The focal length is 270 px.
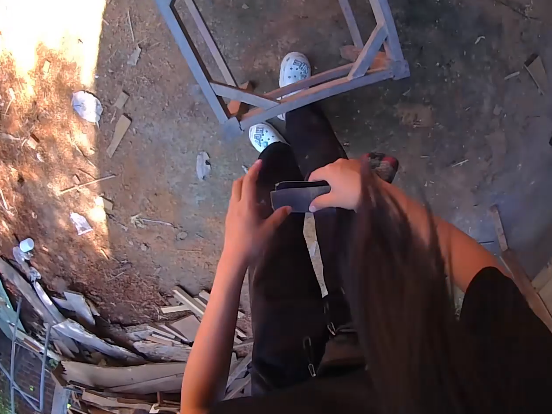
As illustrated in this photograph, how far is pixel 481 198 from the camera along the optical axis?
1.201 m

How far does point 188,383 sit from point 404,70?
638 millimetres

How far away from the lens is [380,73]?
45.9 cm

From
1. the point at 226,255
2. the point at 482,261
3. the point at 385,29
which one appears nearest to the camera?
the point at 482,261

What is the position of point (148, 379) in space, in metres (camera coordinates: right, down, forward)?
(-1.068, 1.394, 1.688)

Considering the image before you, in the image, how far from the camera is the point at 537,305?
3.140ft

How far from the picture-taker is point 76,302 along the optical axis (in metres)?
1.467

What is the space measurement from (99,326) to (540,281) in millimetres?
3612

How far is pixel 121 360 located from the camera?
1777mm

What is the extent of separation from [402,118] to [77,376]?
2.772m

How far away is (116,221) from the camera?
117.8 cm

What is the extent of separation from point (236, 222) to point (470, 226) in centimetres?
155.5

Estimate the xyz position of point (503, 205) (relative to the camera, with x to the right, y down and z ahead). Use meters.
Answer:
(1.403, -0.019, 1.232)

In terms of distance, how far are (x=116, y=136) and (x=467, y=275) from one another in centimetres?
115.3

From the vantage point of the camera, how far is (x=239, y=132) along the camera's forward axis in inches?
20.00

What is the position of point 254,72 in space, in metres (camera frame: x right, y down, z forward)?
(-0.077, -0.454, 0.833)

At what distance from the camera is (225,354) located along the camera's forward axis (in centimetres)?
30.5

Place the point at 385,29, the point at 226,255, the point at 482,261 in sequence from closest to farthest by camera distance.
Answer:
the point at 482,261
the point at 226,255
the point at 385,29

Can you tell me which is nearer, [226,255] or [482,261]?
[482,261]

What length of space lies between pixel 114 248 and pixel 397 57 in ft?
4.983

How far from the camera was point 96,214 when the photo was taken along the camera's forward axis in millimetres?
1145

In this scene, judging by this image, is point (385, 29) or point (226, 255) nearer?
point (226, 255)
